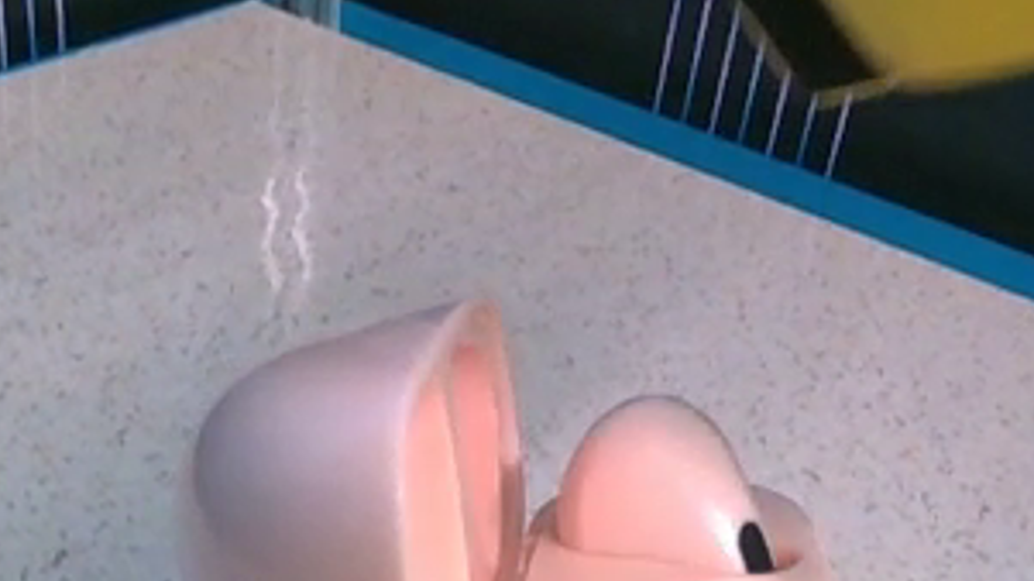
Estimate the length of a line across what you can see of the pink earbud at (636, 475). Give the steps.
Real size: about 1.2 cm
Edge pixels: (569, 466), (749, 492)
Size in the image = sqrt((749 - 569)^2 + (492 - 466)^2) = 182 px
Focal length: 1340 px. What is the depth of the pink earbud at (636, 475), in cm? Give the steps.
Depth = focal length * real size / size in the image = 1340 * 1.2 / 182 = 8.8 cm
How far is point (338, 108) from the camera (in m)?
0.70
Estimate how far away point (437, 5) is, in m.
0.83
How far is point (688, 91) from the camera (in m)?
0.77
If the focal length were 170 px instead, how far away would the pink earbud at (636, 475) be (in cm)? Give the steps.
Depth = focal length * real size / size in the image = 170 * 1.2 / 182 = 1.1 cm
